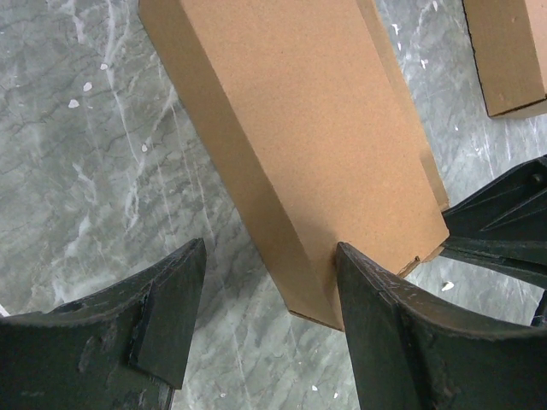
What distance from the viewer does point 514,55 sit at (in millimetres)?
317

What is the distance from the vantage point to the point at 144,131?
0.165m

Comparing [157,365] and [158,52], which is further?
[158,52]

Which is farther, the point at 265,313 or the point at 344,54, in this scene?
the point at 265,313

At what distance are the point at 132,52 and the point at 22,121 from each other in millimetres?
61

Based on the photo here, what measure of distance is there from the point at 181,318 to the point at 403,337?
0.073 meters

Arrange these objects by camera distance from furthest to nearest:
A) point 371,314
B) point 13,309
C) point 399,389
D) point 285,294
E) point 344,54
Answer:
point 285,294, point 344,54, point 13,309, point 371,314, point 399,389

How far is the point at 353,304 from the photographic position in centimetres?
12.1

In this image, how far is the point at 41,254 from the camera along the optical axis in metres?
0.138

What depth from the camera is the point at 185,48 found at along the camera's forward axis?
5.72 inches

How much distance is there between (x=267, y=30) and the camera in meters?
0.145

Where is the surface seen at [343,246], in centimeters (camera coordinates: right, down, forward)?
(3.0, 1.7, 14.1)

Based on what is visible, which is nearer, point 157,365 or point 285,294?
point 157,365

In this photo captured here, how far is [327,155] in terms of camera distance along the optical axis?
154mm

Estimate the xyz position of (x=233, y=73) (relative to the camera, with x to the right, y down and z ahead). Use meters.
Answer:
(-0.016, -0.055, 0.138)

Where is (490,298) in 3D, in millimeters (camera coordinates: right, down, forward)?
(200, 84, 304)

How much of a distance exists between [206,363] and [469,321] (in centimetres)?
13.5

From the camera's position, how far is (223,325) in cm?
17.3

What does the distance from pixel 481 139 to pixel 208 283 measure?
310 millimetres

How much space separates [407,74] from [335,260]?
0.683ft

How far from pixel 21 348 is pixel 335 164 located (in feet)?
0.437

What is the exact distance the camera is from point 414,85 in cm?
28.5

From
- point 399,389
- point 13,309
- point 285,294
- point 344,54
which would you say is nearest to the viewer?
point 399,389
